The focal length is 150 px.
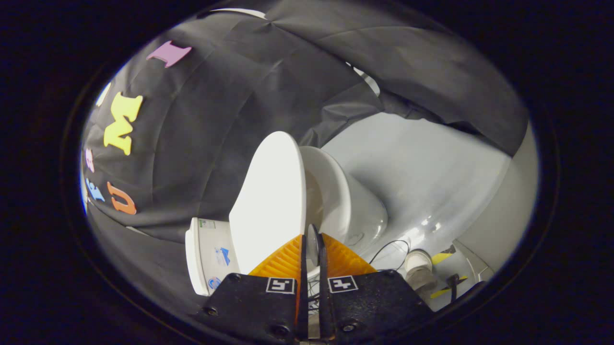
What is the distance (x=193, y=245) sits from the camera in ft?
1.13

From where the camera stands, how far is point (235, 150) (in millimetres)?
715

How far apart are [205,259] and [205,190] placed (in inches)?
20.73

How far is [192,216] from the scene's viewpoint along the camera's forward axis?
751 millimetres

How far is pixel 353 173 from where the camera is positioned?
66.1cm

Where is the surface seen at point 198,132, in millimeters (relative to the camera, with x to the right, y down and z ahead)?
(-533, -229, 559)

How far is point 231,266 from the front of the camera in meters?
0.38

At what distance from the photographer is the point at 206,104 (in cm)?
50.5

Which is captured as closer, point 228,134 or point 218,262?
point 218,262

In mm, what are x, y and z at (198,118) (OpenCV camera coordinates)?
(-521, -298, 522)

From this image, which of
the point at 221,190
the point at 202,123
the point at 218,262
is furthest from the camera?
the point at 221,190

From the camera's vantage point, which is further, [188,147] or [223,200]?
[223,200]

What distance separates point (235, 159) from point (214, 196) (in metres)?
0.31

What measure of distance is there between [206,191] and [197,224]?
1.169 ft

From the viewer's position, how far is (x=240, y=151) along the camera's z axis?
733 millimetres

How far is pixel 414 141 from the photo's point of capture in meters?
0.50

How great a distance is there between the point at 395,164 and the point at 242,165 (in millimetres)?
743
